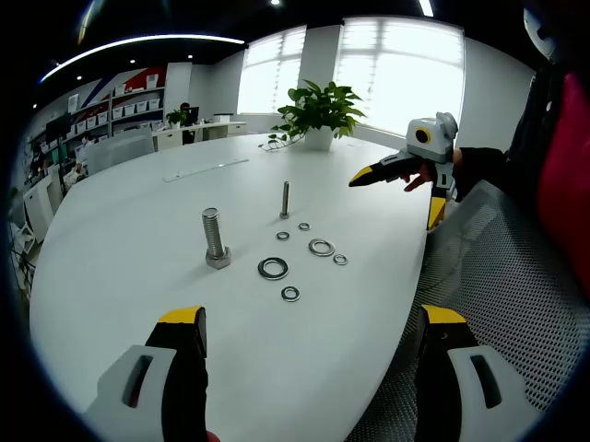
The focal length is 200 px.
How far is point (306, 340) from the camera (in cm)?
15.1
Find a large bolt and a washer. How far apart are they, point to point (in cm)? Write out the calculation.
Large bolt: at (218, 257), depth ≈ 20.8 cm
Washer: at (275, 260), depth ≈ 23.6 cm
Gap in the image plane ≈ 6.4 cm
Depth gap = 23.6 − 20.8 = 2.8 cm
Total distance = √(gap in the image plane² + depth gap²) = √(6.4² + 2.8²) = 7.0 cm
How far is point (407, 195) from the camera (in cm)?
52.2
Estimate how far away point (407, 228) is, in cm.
34.8
